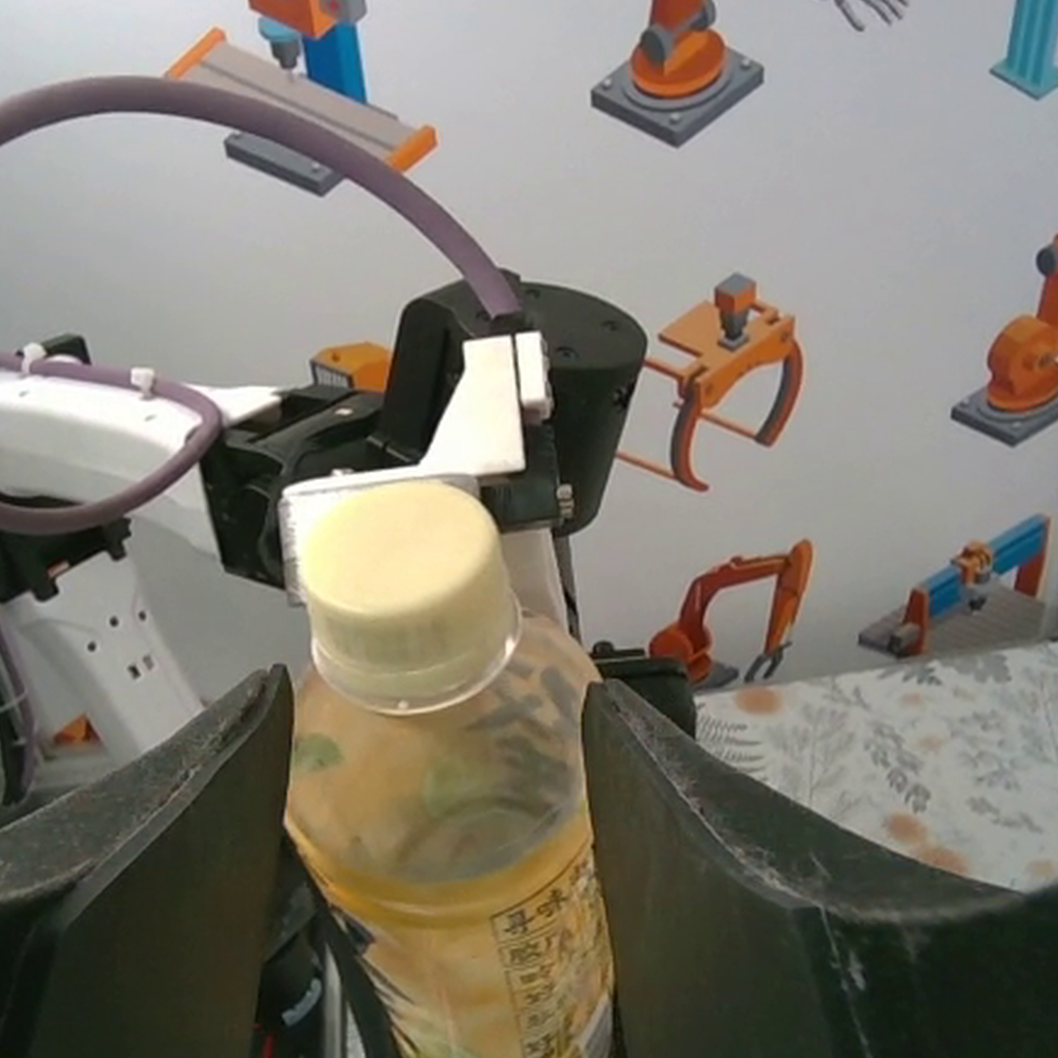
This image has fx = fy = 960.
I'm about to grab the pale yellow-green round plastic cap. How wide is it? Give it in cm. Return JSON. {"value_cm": 2.8}
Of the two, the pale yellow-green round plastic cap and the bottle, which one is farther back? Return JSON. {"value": "bottle"}
